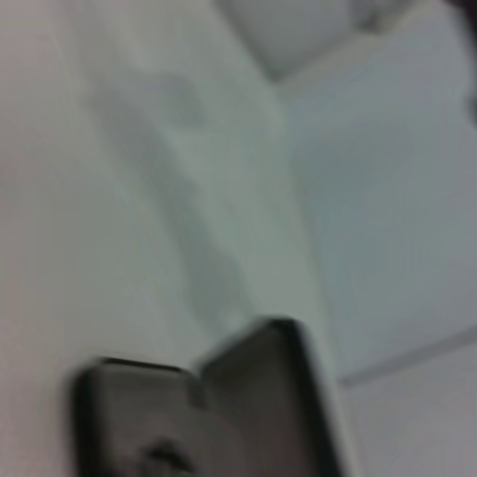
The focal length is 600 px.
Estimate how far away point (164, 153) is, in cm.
33.6
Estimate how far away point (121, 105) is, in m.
0.31
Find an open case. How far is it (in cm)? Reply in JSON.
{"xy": [221, 417], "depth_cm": 24.8}
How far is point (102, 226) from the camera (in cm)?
25.7
